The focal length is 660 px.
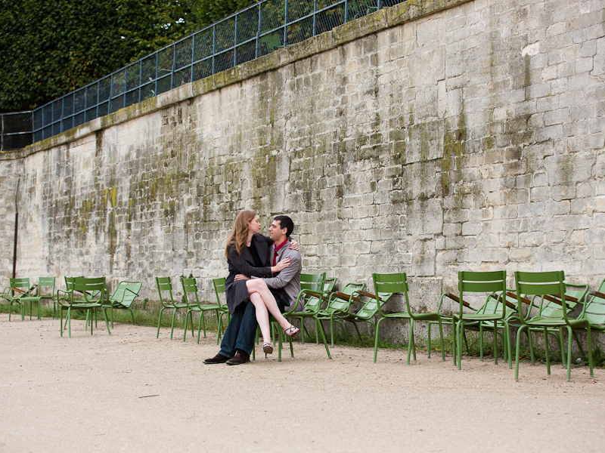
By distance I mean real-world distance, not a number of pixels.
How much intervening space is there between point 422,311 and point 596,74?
127 inches

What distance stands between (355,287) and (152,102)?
6699 millimetres

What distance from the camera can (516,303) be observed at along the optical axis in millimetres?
6749

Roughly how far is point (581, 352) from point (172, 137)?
28.9ft

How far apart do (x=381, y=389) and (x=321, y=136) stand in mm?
5109

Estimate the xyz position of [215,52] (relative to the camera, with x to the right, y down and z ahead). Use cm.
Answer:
(-157, -317, 1196)

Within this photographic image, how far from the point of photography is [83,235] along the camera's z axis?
15314 mm

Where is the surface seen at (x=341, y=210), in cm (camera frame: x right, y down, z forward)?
(53, -22, 899)

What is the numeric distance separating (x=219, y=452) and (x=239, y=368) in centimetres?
276

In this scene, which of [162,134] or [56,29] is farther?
[56,29]

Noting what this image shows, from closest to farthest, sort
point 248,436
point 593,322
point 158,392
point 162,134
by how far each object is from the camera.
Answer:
point 248,436
point 158,392
point 593,322
point 162,134

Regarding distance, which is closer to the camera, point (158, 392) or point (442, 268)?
point (158, 392)

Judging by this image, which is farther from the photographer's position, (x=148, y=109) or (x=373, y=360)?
(x=148, y=109)

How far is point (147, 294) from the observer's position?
13043 mm

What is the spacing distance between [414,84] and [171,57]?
6.75 m

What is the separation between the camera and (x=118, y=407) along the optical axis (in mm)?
4428

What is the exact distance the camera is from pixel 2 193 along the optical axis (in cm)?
1858

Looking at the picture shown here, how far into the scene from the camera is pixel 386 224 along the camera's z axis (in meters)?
8.38

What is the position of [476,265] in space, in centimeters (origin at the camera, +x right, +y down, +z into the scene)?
(193, 43, 734)

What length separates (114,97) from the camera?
49.4ft

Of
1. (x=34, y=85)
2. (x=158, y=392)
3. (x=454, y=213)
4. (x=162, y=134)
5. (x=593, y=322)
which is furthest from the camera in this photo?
(x=34, y=85)

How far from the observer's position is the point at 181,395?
4.80 metres

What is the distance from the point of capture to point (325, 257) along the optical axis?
30.3ft
